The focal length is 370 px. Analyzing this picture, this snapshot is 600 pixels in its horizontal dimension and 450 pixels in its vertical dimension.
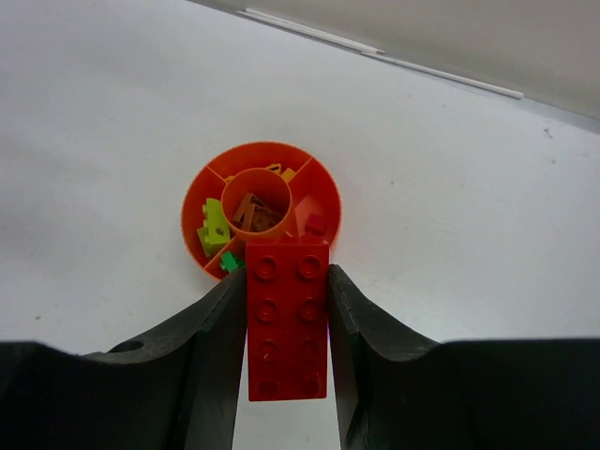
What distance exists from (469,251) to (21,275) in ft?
1.70

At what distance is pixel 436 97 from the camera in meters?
0.49

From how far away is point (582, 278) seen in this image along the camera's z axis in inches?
15.79

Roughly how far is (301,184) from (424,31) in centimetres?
30.4

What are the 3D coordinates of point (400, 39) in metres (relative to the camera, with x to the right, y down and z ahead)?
(0.141, -0.267, 0.523)

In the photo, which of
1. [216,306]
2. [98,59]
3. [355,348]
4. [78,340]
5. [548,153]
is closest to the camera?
[355,348]

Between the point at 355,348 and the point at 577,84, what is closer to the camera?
the point at 355,348

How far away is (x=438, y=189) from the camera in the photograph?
1.455 feet

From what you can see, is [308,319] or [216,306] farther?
[308,319]

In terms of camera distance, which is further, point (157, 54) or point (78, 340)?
point (157, 54)

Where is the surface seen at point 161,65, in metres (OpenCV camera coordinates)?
(-0.202, -0.234, 0.529)

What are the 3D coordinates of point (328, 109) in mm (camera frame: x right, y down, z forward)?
(35, -156, 490)

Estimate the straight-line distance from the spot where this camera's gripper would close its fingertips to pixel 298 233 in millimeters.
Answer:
238

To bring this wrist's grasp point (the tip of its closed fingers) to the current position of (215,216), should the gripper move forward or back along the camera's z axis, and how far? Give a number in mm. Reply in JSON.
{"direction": "forward", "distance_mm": 196}

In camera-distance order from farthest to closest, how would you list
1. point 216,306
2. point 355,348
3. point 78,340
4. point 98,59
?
point 98,59, point 78,340, point 216,306, point 355,348

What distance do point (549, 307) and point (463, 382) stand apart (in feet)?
1.46

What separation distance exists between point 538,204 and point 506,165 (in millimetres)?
60

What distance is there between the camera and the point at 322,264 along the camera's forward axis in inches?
5.54

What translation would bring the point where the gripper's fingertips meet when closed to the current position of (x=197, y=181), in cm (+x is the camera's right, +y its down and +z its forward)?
(-9.5, -6.4, 20.7)

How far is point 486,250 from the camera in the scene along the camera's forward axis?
41.6 centimetres

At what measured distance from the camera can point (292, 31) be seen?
549mm

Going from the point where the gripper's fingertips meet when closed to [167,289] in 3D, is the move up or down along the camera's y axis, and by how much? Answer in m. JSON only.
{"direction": "down", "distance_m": 0.050}

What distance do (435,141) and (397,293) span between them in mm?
203

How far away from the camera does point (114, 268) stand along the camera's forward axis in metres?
0.43

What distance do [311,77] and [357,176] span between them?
0.16m

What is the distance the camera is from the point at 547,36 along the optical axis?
1.414 feet

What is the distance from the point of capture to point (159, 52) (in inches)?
21.13
